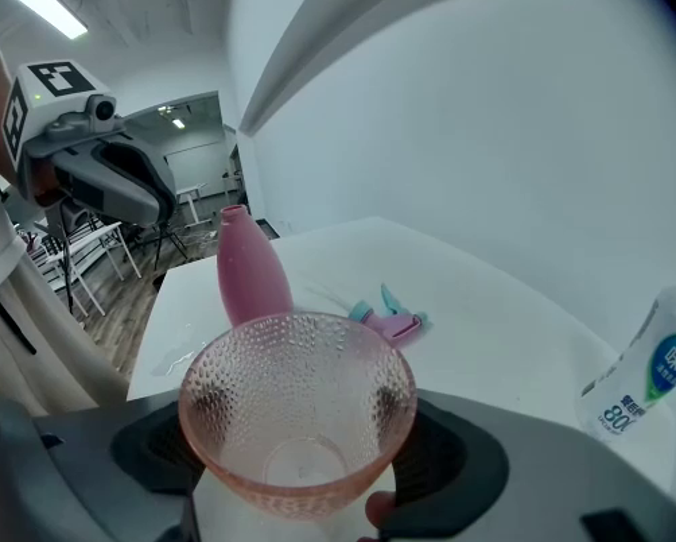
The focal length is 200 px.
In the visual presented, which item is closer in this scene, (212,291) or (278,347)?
(278,347)

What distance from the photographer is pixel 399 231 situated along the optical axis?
51.6cm

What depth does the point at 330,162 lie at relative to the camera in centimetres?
90.8

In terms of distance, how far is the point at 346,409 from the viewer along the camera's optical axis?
3.79 inches

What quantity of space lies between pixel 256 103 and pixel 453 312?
2.07m

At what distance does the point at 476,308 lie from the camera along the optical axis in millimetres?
267

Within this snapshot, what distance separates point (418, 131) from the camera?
0.47m

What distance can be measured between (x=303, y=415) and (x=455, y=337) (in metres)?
0.20

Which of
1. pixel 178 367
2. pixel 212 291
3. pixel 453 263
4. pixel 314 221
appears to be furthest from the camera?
pixel 314 221

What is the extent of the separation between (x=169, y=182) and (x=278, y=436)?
0.670 feet

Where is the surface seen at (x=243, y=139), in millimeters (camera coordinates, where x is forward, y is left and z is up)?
(2594, 1333, 2013)

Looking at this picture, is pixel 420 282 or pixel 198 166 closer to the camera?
pixel 420 282

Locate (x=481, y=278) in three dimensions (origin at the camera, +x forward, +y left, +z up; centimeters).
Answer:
(33.0, -24.9, -0.9)

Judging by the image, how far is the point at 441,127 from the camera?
1.365 feet

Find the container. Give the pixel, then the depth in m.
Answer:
(248,277), 0.188 m

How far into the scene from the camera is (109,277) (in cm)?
191.6

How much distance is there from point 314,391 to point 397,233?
0.46m

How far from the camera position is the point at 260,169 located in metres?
2.52
